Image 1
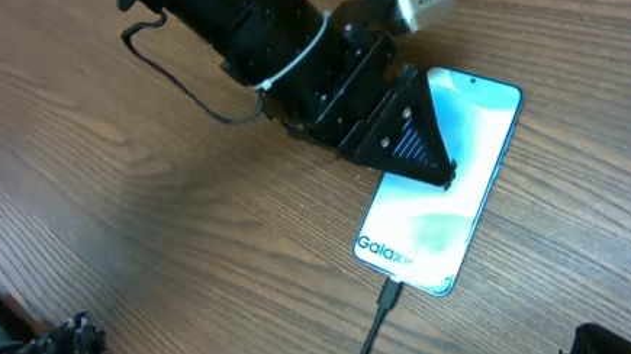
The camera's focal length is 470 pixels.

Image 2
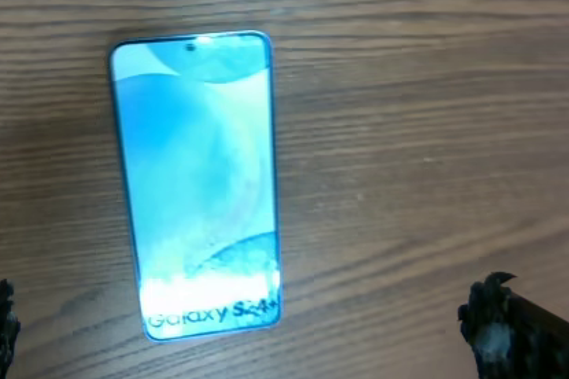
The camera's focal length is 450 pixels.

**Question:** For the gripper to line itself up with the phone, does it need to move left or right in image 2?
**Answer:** left

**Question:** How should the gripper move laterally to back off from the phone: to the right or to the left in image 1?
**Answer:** left

